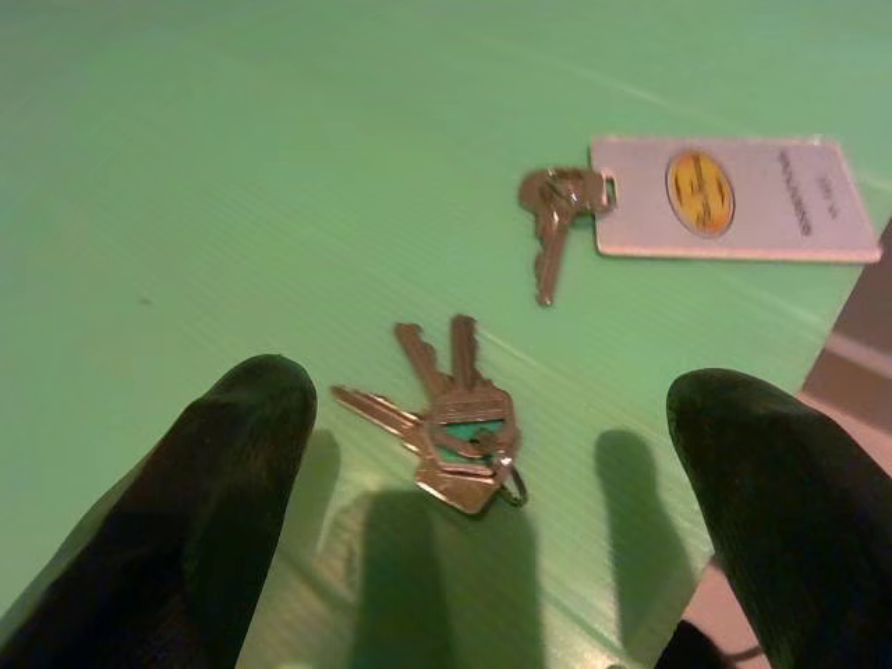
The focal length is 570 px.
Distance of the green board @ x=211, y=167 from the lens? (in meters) Approximately 0.227 m.
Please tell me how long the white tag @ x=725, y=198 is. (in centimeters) Approximately 8.0 cm.
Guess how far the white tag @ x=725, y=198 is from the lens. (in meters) Approximately 0.192 m.
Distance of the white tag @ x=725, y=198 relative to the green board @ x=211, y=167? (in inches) Approximately 7.7 in.
